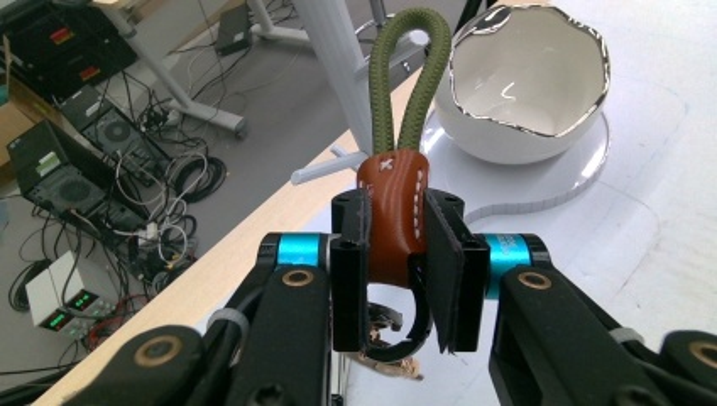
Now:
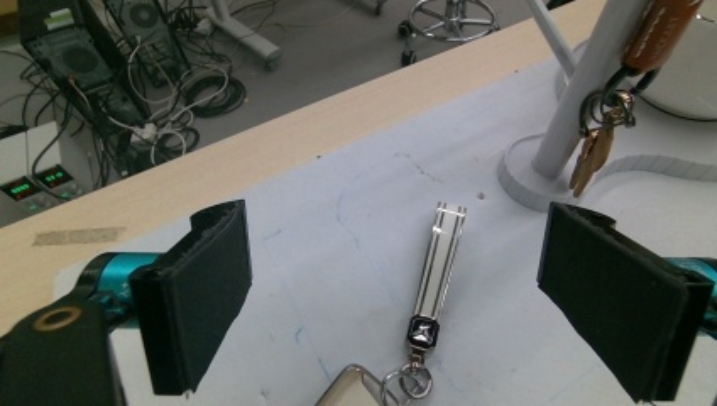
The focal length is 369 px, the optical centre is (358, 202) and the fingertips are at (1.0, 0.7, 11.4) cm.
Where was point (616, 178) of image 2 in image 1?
[474, 225]
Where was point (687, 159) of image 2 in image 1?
[513, 202]
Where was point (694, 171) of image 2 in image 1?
[523, 208]
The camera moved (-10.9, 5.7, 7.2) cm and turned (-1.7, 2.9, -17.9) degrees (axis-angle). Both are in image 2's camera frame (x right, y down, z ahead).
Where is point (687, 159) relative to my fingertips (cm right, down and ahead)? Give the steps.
Match in image 1: (513, 202)
Lens distortion: small
Without the rotation = (513, 202) rotated by (1.7, -2.9, 17.9) degrees = (486, 235)
Shift in x = 486 − 687 = -201 px
Pixels from centre = 486 − 358 = 128 px
Depth = (focal length × move right − pixels from centre × move ahead) / shift = (369 × (-10.9) − 128 × 7.2) / (-201) = (-4022.1 − 921.6) / (-201) = -4943.7 / (-201) = 24.6 cm
Right of the camera ≈ 22.2 cm
Down from the camera ≈ -2.9 cm
Offset = (right, down, depth) − fingertips = (22.2, -2.9, 24.6) − (1.0, 0.7, 11.4) = (21.2, -3.6, 13.2) cm
Between the fingers? no
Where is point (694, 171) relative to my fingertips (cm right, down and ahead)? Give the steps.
Match in image 1: (523, 208)
Lens distortion: small
Without the rotation = (523, 208) rotated by (1.7, -2.9, 17.9) degrees = (493, 244)
Shift in x = 493 − 694 = -201 px
Pixels from centre = 493 − 358 = 135 px
Depth = (focal length × move right − pixels from centre × move ahead) / shift = (369 × (-10.9) − 135 × 7.2) / (-201) = (-4022.1 − 972) / (-201) = -4994.1 / (-201) = 24.8 cm
Right of the camera ≈ 22.8 cm
Down from the camera ≈ -2.1 cm
Offset = (right, down, depth) − fingertips = (22.8, -2.1, 24.8) − (1.0, 0.7, 11.4) = (21.8, -2.8, 13.4) cm
Between the fingers? no
